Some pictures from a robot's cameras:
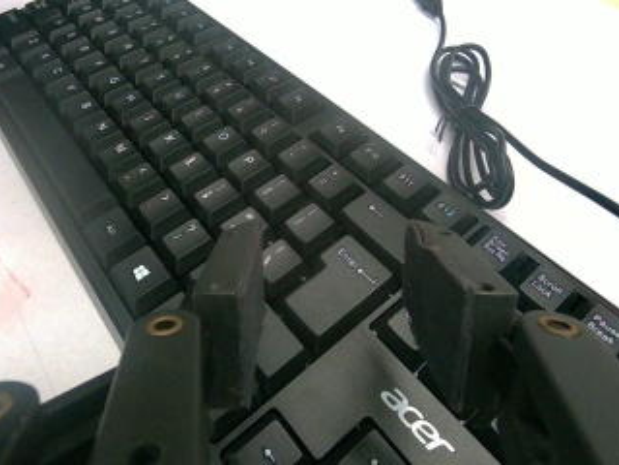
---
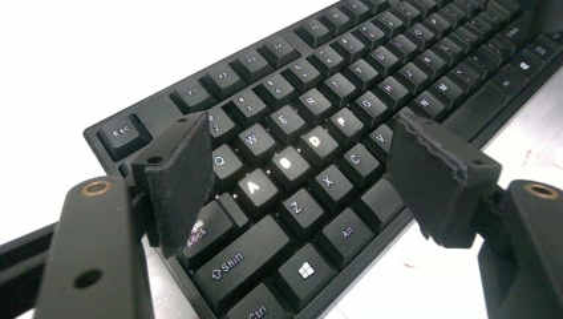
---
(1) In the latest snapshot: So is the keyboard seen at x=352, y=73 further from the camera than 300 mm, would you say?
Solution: No.
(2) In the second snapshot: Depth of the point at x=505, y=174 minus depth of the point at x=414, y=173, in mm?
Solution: Behind the point at x=414, y=173, at a greater camera distance, sits the point at x=505, y=174, by 74 mm.
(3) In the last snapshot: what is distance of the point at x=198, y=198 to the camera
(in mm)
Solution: The distance between the lens and the point at x=198, y=198 is 92 mm.
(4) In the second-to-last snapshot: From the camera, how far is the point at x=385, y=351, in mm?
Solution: The image puts the point at x=385, y=351 at a depth of 129 mm.
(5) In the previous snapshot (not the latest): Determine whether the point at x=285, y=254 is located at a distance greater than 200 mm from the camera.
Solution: No.
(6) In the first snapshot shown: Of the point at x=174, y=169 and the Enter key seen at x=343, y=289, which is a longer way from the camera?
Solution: As for the point at x=174, y=169 and the Enter key seen at x=343, y=289, the farther away is the point at x=174, y=169.
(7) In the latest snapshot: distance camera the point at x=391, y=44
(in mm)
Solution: The camera's distance to the point at x=391, y=44 comes out to 175 mm.
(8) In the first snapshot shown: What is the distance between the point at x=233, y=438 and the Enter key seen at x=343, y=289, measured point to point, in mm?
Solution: The point at x=233, y=438 and the Enter key seen at x=343, y=289 are 54 mm apart.
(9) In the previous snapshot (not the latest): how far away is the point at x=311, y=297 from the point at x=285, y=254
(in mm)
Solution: As the crow flies, the point at x=285, y=254 to the point at x=311, y=297 is 19 mm.
